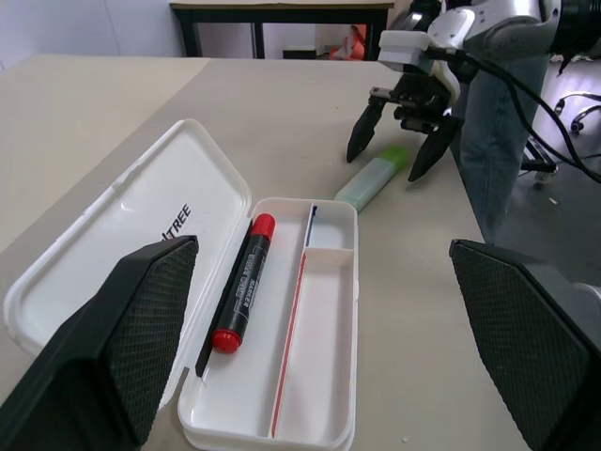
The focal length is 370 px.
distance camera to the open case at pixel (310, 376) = 207 millimetres
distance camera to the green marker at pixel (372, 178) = 354 millimetres
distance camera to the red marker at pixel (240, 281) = 253 millimetres
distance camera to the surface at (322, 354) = 217 millimetres
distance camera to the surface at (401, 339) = 223 millimetres
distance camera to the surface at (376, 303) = 246 millimetres
